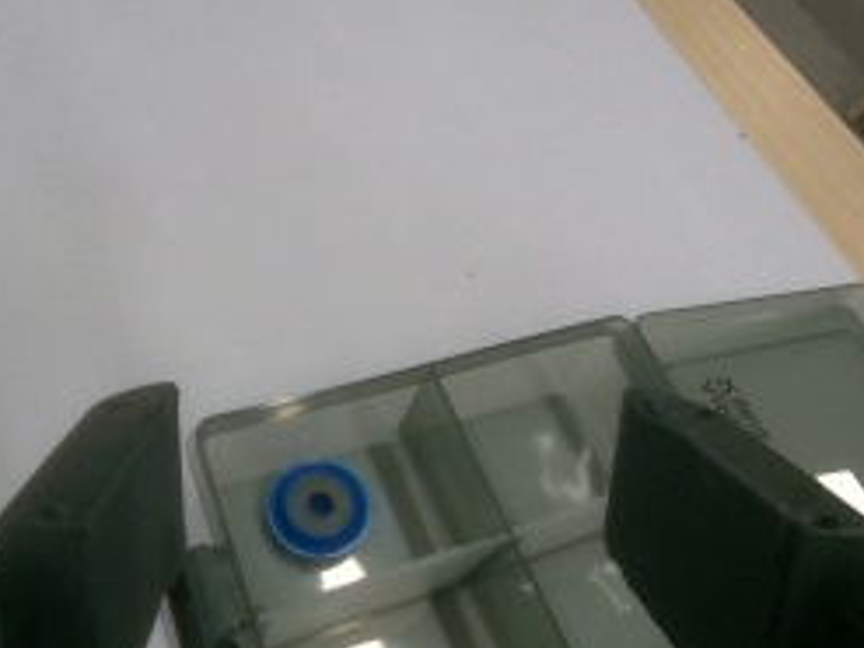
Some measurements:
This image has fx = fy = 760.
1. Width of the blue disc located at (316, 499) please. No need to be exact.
Around 3 cm, I'd say.
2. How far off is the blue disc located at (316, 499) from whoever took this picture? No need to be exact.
22 cm, roughly.
